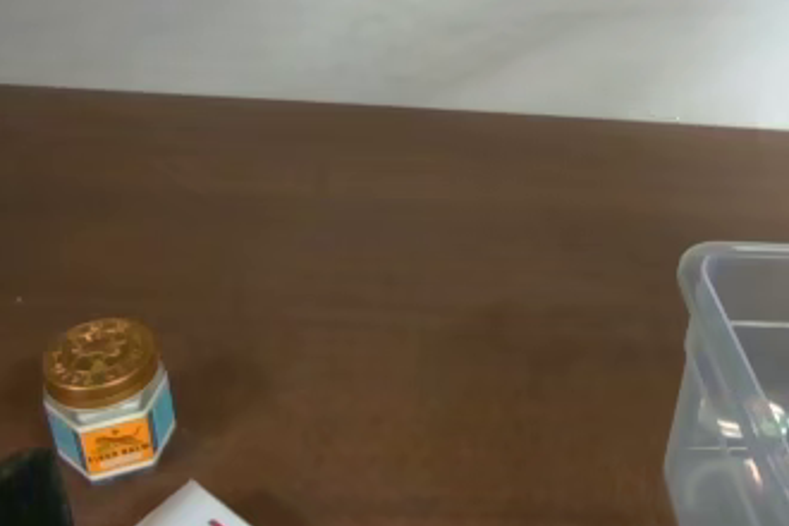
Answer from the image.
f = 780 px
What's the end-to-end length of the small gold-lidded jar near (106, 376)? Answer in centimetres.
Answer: about 5.8 cm
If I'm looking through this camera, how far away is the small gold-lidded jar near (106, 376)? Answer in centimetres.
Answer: about 27.2 cm
